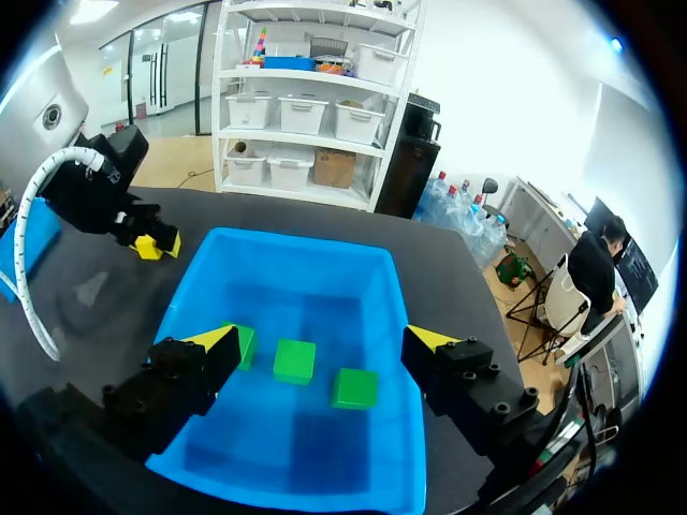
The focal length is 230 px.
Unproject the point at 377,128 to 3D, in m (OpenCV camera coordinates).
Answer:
(0.287, -0.727, 1.194)

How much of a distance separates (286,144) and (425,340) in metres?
1.713

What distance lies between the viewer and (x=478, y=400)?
50 mm

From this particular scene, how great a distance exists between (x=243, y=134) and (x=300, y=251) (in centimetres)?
131.5

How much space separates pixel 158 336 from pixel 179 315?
0.95 inches

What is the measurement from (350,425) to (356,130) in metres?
1.372

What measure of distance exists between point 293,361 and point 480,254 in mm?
1479

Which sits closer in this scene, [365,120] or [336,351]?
[336,351]

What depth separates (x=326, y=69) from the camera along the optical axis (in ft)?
3.395

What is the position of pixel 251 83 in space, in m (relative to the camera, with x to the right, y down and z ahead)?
(-0.593, -1.283, 1.319)

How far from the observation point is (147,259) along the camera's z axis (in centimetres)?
23.2

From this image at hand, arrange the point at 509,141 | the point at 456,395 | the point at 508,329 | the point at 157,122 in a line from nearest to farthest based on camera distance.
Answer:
the point at 456,395
the point at 508,329
the point at 509,141
the point at 157,122

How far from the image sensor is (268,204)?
361 millimetres

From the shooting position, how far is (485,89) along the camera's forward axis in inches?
45.39

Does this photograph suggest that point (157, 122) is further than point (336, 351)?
Yes

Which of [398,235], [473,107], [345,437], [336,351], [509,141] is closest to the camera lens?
[345,437]

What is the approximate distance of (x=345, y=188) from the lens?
163.0 cm

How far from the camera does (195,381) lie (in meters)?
0.065

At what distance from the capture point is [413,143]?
1302 millimetres

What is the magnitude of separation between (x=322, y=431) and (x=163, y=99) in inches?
160.62

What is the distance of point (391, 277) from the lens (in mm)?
185

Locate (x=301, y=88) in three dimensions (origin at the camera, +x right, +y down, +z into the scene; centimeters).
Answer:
(-20.8, -120.6, 137.1)
